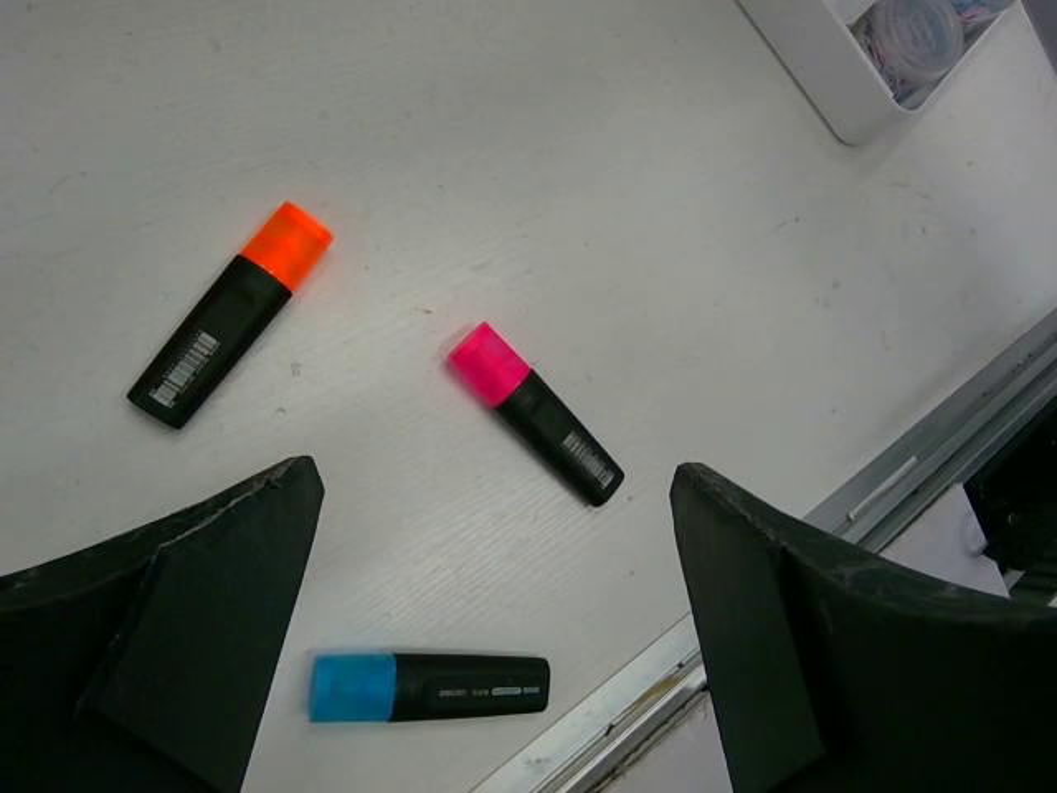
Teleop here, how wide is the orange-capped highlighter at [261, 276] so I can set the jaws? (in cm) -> About 2.5cm
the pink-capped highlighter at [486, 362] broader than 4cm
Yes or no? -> No
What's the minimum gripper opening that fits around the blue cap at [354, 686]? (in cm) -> About 3.3cm
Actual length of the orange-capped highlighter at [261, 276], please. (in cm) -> About 10.3cm
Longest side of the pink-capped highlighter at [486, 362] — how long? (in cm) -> About 10.4cm
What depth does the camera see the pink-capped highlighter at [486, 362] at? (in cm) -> About 29.8cm
